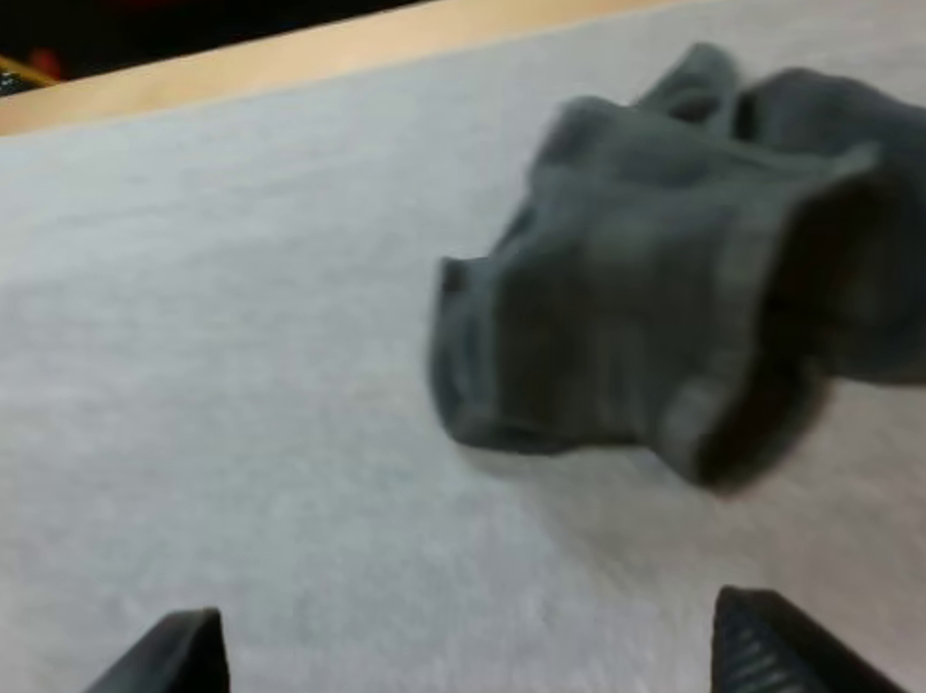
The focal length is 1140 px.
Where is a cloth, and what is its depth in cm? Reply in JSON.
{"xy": [742, 245], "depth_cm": 43.6}
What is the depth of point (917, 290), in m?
0.41
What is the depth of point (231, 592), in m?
0.50
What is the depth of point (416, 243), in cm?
58.3
